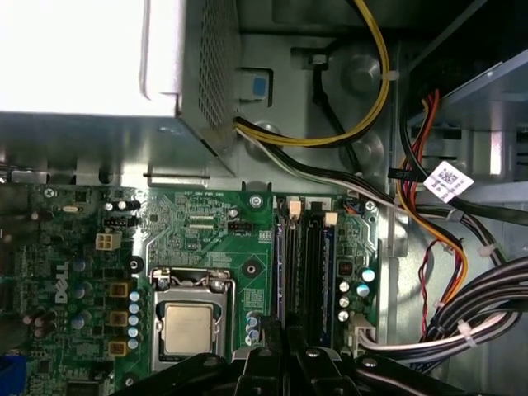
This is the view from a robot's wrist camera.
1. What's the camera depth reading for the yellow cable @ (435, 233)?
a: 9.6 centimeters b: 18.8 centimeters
b
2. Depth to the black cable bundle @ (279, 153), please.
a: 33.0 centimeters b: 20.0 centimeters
b
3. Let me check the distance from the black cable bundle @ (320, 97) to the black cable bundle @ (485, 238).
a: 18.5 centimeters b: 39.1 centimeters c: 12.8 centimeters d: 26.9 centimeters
c
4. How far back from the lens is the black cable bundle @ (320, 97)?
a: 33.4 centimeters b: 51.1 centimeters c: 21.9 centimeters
c
